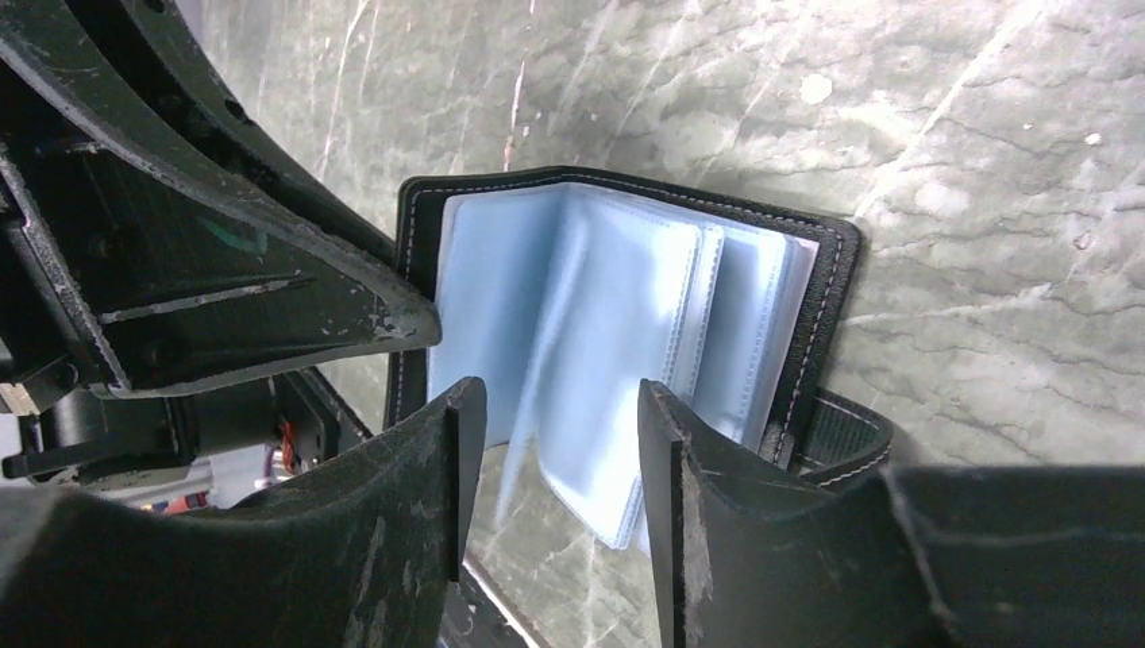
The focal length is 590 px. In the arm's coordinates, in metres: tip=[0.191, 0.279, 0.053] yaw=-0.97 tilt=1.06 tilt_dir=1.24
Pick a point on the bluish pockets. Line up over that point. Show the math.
Bluish pockets: at (594, 299)
Where the gripper would land: (625, 381)
Gap right in the picture ≈ -0.012 m
Gap up in the picture ≈ 0.023 m
Picture right, in the arm's axes = (cos(yaw), sin(yaw)) = (cos(-0.97), sin(-0.97)) = (0.565, -0.825)
Picture up, in the arm's axes = (-sin(yaw), cos(yaw)) = (0.825, 0.565)
Move = gap right × picture right + gap up × picture up = -0.012 × (0.565, -0.825) + 0.023 × (0.825, 0.565) = (0.012, 0.023) m
Target = tip + move = (0.191, 0.279) + (0.012, 0.023) = (0.203, 0.302) m
Length of the move = √(0.012² + 0.023²) = 0.026 m
Lined up before moving (within 0.02 m)? 0.026 ≥ 0.02, so no
